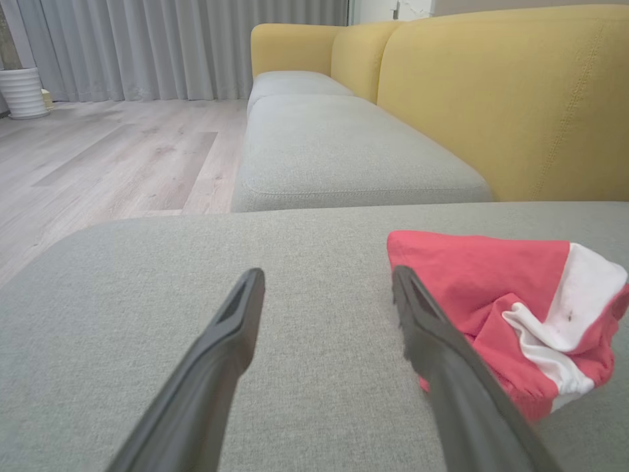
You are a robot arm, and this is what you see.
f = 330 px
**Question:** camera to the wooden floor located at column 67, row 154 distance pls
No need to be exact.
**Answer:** Around 74 inches.

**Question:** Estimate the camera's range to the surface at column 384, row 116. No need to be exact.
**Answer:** Around 45 inches.

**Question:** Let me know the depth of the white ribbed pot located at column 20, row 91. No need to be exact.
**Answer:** Around 101 inches.

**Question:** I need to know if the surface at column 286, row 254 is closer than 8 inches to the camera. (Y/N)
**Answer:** N.

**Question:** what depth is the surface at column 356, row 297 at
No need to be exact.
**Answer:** Around 12 inches.

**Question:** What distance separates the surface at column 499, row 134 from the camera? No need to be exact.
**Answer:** Around 29 inches.

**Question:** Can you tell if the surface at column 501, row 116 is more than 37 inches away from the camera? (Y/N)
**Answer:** N.

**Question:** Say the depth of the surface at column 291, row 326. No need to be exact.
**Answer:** Around 11 inches.

